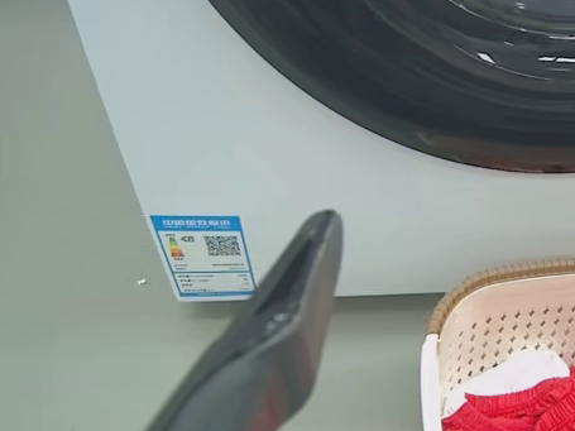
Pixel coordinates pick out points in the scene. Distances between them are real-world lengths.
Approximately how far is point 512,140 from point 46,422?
453 mm

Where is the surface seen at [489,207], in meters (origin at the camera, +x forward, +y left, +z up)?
(0.511, -0.172, 0.006)

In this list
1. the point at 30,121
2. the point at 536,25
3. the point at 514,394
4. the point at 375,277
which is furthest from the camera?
the point at 30,121

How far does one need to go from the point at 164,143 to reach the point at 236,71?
0.092 m

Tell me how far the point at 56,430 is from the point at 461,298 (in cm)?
36.0

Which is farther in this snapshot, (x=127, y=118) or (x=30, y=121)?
(x=30, y=121)

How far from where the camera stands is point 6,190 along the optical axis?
31.48 inches

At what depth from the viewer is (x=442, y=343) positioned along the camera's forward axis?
17.70 inches

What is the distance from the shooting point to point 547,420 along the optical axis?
1.491ft

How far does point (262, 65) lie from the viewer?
0.445m

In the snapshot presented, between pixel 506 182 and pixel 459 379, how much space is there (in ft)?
0.556

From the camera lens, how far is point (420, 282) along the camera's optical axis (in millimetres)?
594

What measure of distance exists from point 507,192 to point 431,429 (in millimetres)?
211

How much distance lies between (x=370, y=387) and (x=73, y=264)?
0.338 metres

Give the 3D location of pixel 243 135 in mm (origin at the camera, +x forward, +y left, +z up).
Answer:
(492, 31, 60)

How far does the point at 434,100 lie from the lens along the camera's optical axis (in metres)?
0.410

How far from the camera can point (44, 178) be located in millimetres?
810

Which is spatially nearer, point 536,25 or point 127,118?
point 536,25

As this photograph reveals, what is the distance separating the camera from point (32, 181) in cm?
80.8

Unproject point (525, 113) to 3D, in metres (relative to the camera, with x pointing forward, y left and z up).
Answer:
(0.405, -0.162, 0.072)

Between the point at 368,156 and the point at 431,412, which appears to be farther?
the point at 368,156

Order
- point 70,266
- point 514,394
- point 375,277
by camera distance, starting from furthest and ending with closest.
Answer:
point 70,266 > point 375,277 > point 514,394

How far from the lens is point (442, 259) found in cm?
56.8
